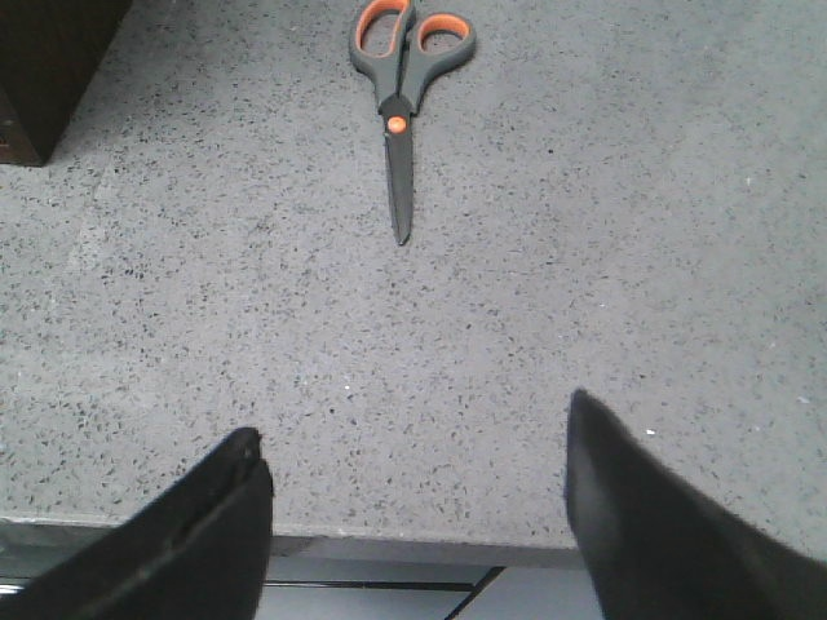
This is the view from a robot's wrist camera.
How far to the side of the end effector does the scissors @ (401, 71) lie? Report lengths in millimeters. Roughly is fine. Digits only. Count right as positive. -10
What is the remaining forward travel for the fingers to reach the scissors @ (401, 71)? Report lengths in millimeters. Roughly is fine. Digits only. 311
